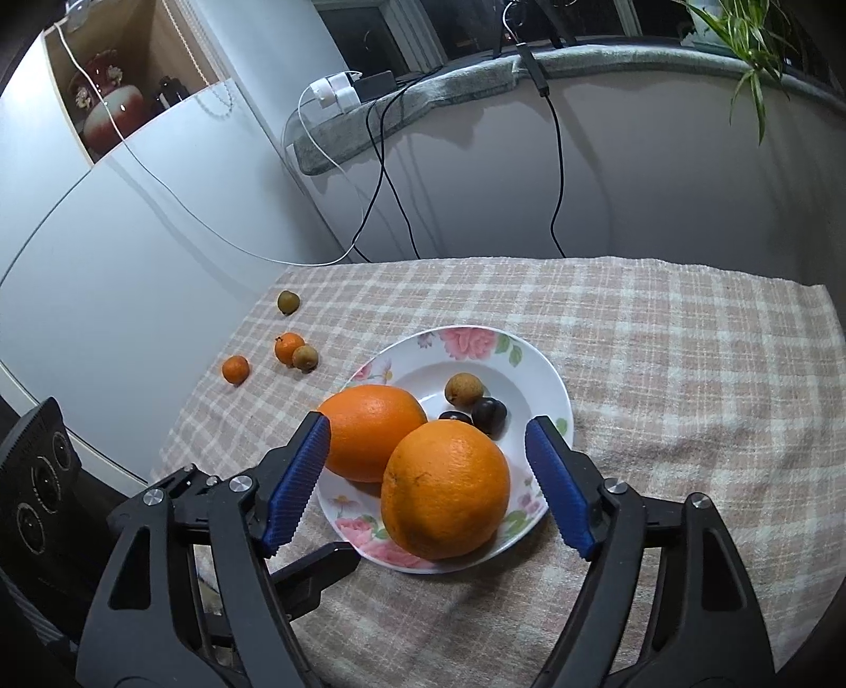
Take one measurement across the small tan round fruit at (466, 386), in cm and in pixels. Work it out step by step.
Physical size ≈ 2.6 cm
Opposite edges: (449, 402), (477, 377)
Size in pixels = sqrt((477 - 449)^2 + (402 - 377)^2) = 38 px
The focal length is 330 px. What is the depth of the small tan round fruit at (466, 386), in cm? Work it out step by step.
Distance from the camera = focal length * physical size / size in pixels = 330 * 2.6 / 38 = 22.6 cm
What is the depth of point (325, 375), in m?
0.325
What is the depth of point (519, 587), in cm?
13.7
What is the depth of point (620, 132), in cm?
27.4
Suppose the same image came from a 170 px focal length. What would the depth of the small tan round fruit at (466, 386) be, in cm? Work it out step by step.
Distance from the camera = focal length * physical size / size in pixels = 170 * 2.6 / 38 = 11.6 cm
